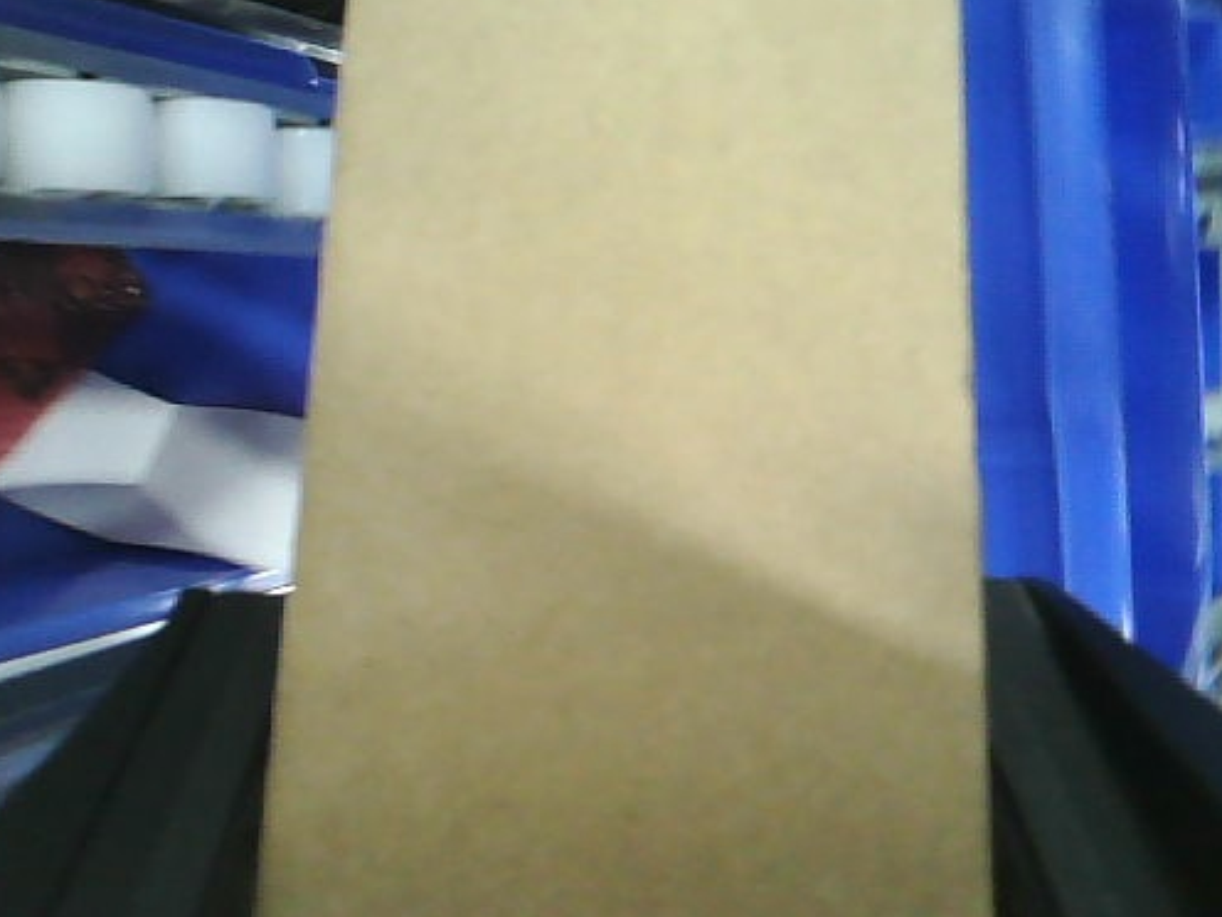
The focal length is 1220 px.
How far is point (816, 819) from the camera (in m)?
0.08
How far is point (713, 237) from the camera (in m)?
0.09
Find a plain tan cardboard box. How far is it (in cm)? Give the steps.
Position in the image: (636, 403)
Edges: (316, 374), (971, 374)
Apparent size = 971 - 316 = 655 px
Real size: about 5.0 cm
Distance = focal length * real size / apparent size = 1220 * 5.0 / 655 = 9.3 cm
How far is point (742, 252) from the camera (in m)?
0.09
